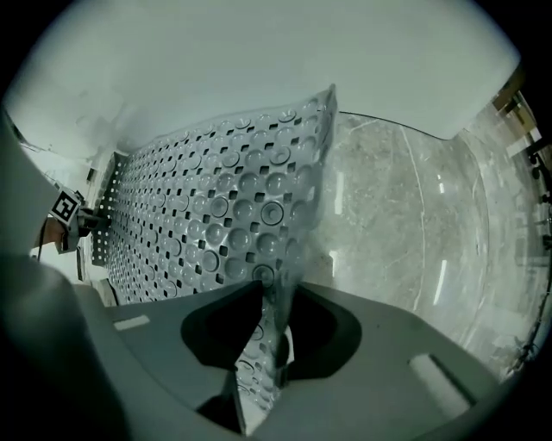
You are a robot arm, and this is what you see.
Measured from the camera, the surface at x=379, y=167 is 11.1 cm away.
The distance between the camera and the surface at x=349, y=133 comes out to 10.4 cm.
Measured in 3D, the distance from the surface at x=379, y=167 to the surface at x=349, y=133 is 4.7 cm.
